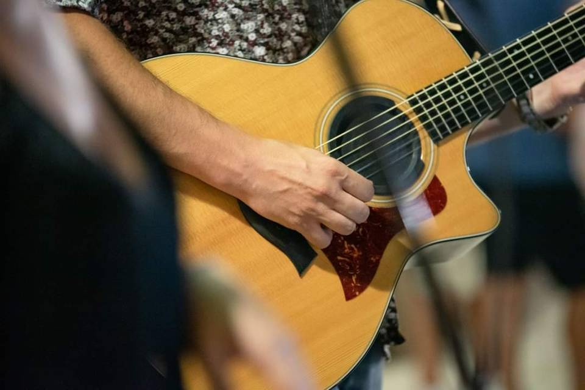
depth reading for the beaded bracelet @ x=535, y=117 (centimetres): 104
straight-line distance the beaded bracelet @ x=535, y=117 to the red tortoiseshell pickguard @ x=373, y=242 (centimetres): 33
range to the red tortoiseshell pickguard @ x=373, y=242 (centimetres): 87
